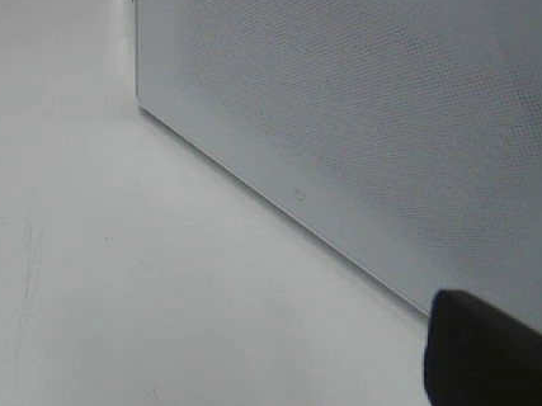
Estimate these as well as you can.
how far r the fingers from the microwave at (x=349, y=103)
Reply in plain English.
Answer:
The straight-line distance between the gripper tips and the microwave at (x=349, y=103) is 27.6 centimetres.
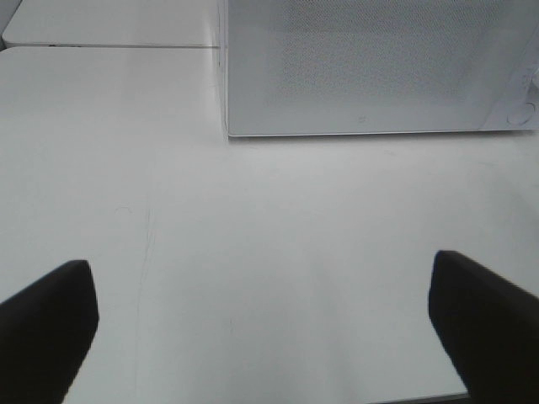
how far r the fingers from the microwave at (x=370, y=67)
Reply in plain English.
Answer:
The straight-line distance between the gripper tips and the microwave at (x=370, y=67) is 41.7 centimetres.
